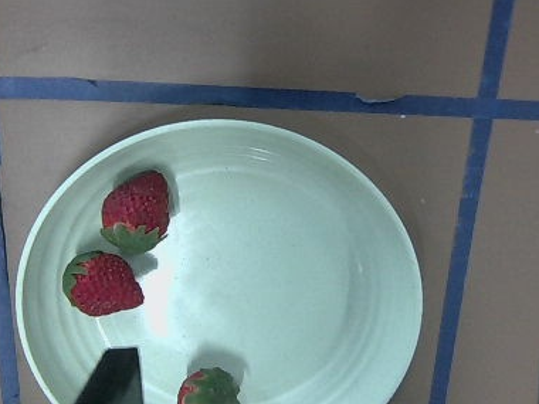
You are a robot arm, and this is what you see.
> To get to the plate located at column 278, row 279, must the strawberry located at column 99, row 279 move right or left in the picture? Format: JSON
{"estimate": "right"}
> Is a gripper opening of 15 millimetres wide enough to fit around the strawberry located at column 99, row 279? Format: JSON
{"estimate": false}
